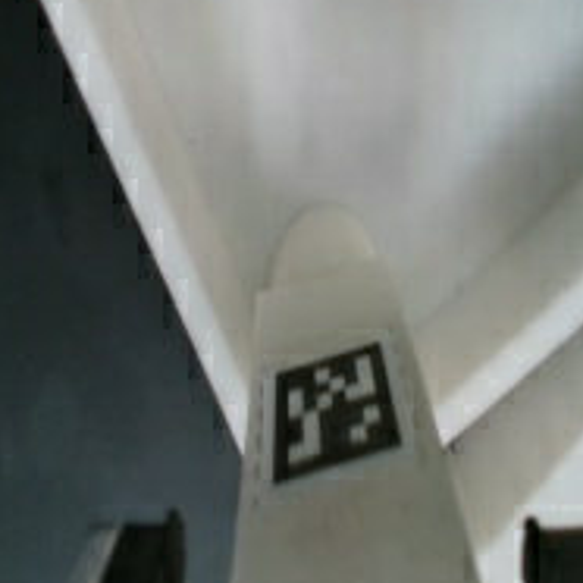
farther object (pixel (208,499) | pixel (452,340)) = pixel (208,499)
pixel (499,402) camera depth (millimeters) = 155
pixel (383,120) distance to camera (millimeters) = 136
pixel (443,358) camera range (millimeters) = 138
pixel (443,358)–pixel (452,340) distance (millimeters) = 4
